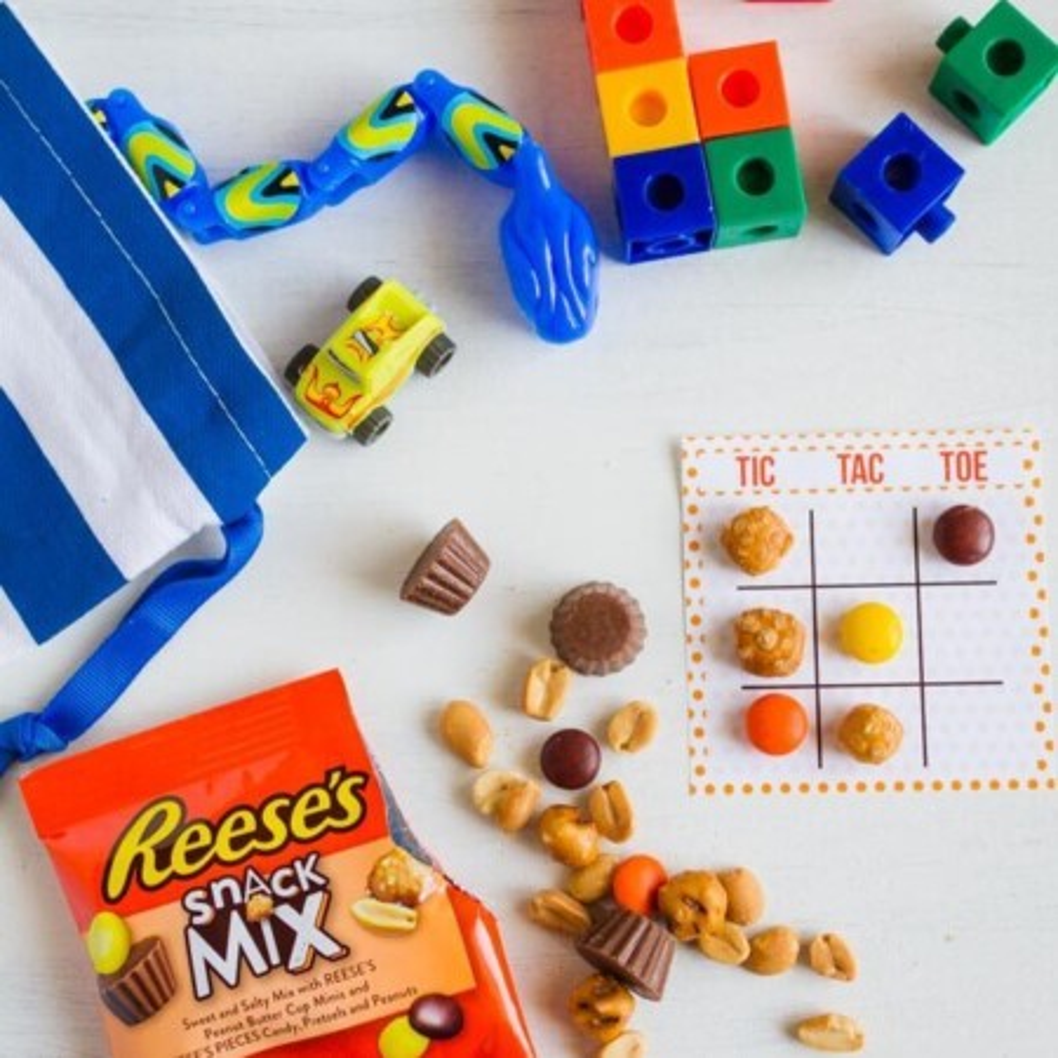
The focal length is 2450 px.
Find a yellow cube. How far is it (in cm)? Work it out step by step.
Pixel: (647, 106)
Opposite edges: (603, 121), (692, 97)
Apparent size = √((692 - 603)² + (121 - 97)²) = 92 px
Actual size ≈ 1.9 cm
Distance from the camera = focal length · actual size / apparent size = 2450 · 1.9 / 92 = 50.6 cm
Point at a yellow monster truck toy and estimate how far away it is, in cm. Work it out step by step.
Pixel: (370, 360)
Opposite edges: (316, 419), (422, 304)
Apparent size = √((422 - 316)² + (419 - 304)²) = 156 px
Actual size ≈ 3.2 cm
Distance from the camera = focal length · actual size / apparent size = 2450 · 3.2 / 156 = 50.3 cm
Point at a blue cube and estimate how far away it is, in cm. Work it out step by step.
Pixel: (899, 186)
Opposite edges: (866, 233), (932, 139)
Apparent size = √((932 - 866)² + (233 - 139)²) = 115 px
Actual size ≈ 2.3 cm
Distance from the camera = focal length · actual size / apparent size = 2450 · 2.3 / 115 = 49.0 cm
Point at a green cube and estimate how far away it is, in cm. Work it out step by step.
Pixel: (755, 186)
Opposite edges: (751, 132), (760, 240)
Apparent size = √((760 - 751)² + (240 - 132)²) = 108 px
Actual size ≈ 2.2 cm
Distance from the camera = focal length · actual size / apparent size = 2450 · 2.2 / 108 = 49.9 cm
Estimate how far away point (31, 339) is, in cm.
50.8
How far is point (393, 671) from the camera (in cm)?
51.2
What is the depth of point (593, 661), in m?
0.505
